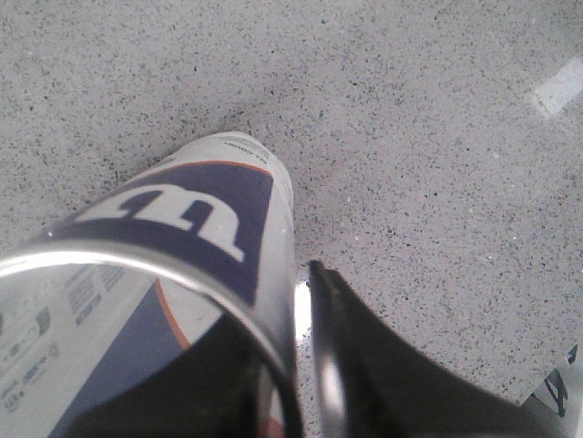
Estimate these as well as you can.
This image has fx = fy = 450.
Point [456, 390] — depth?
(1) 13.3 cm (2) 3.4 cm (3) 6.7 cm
(3)
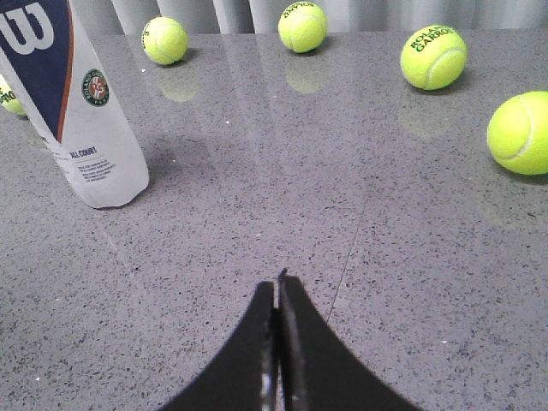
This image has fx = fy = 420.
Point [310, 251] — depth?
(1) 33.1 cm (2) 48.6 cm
(1)
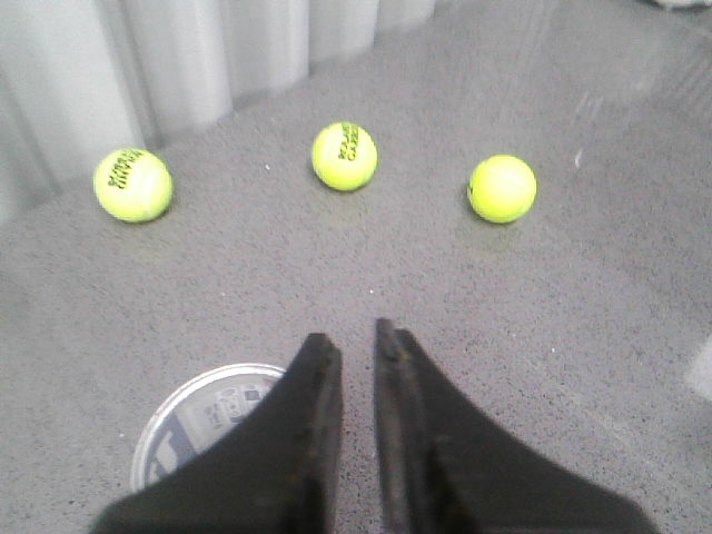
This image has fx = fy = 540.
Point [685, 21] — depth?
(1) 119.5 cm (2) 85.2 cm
(2)
